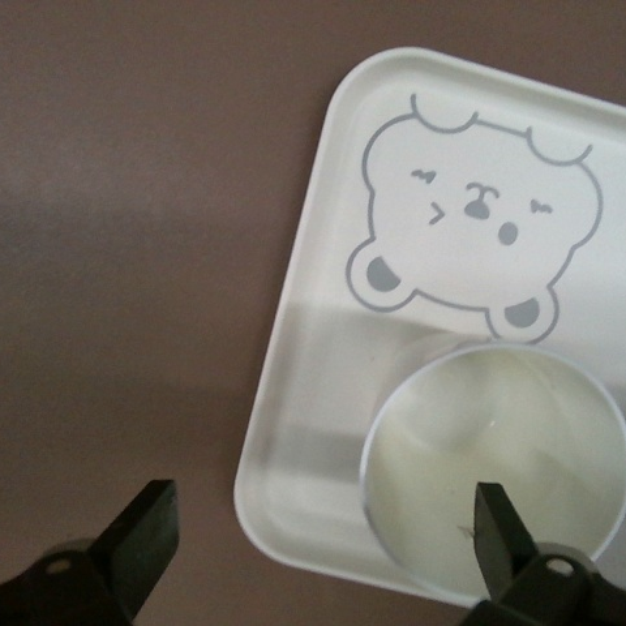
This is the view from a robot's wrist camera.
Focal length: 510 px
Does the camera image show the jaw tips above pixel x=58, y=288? no
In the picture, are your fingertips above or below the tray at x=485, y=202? below
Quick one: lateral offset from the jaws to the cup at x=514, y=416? right 7.8 centimetres
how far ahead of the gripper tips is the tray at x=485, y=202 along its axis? about 5.8 centimetres
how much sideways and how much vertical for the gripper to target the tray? right 6.4 centimetres, up 10.6 centimetres
